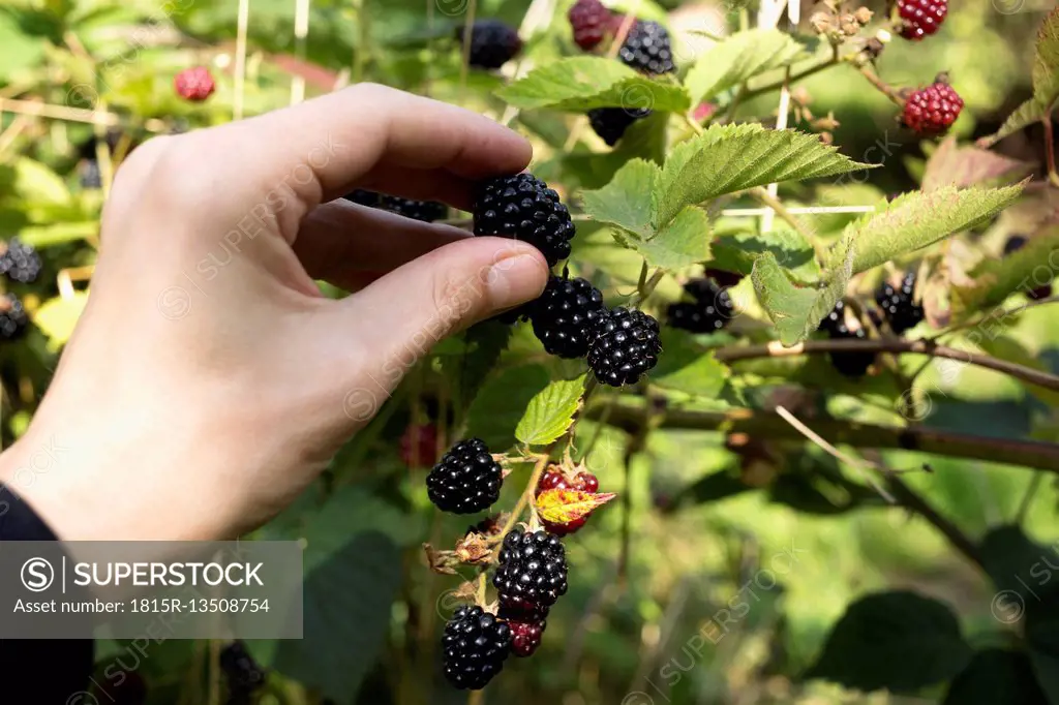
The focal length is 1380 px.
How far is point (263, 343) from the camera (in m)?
0.323
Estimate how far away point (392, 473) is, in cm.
50.4
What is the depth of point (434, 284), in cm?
32.4
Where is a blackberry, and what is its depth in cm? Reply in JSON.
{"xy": [524, 214], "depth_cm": 33.2}
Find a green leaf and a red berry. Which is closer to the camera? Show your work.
Green leaf: pixel (742, 163), depth ≈ 31.1 cm
Red berry: pixel (932, 109), depth ≈ 37.9 cm
Compare the depths: 31.1 < 37.9
Closer: green leaf
